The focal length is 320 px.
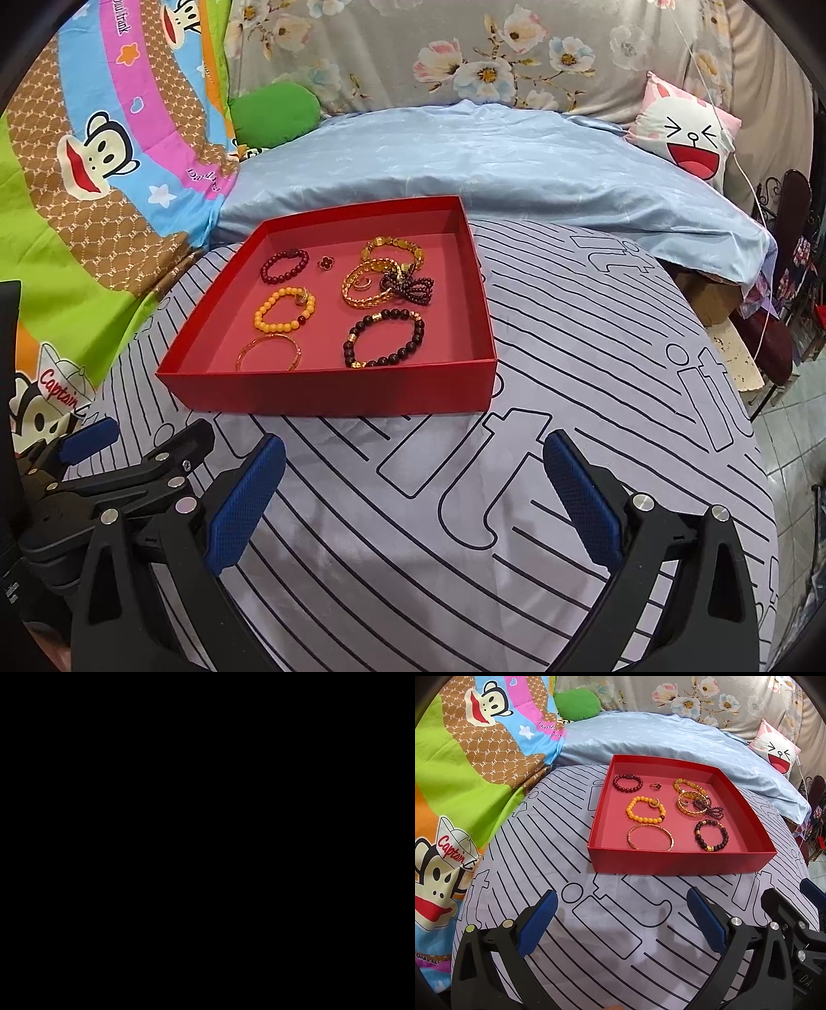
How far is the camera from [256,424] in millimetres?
206

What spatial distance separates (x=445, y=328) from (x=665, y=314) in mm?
217

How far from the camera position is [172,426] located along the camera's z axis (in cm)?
20.7

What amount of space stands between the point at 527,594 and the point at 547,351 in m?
0.17

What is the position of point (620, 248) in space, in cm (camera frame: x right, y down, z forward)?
(25.4, -12.3, 32.4)

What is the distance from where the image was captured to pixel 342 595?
0.424ft

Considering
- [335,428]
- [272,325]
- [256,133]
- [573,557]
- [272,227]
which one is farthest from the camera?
[256,133]

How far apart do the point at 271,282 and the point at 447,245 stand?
199 millimetres

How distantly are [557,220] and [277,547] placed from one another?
517 mm

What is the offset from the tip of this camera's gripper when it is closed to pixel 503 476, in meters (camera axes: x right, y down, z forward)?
(0.050, 0.037, 0.039)

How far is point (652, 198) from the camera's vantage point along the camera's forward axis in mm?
383

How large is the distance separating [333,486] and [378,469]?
3.0 centimetres

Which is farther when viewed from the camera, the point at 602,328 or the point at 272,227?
the point at 272,227

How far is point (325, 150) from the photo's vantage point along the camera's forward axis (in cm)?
63.2

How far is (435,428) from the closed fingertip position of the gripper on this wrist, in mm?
67

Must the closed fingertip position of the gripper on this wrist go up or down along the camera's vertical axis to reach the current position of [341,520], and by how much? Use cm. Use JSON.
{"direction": "down", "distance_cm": 6.1}

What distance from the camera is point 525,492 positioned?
0.16 metres

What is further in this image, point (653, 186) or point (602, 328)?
point (653, 186)

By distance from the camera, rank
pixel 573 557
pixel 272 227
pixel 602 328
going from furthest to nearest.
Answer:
pixel 272 227 > pixel 602 328 > pixel 573 557

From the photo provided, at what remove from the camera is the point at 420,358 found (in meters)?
0.23

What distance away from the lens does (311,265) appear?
341mm

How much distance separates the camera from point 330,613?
122 millimetres

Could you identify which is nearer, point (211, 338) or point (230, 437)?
point (230, 437)

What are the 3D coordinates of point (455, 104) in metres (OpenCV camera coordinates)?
(0.147, -0.864, 0.890)

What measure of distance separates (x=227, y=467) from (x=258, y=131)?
3.463 feet

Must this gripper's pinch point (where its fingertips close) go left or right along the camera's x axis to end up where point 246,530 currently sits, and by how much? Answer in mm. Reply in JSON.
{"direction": "left", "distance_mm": 51}

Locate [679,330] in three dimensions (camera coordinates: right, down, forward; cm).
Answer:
(24.6, -1.5, 22.2)
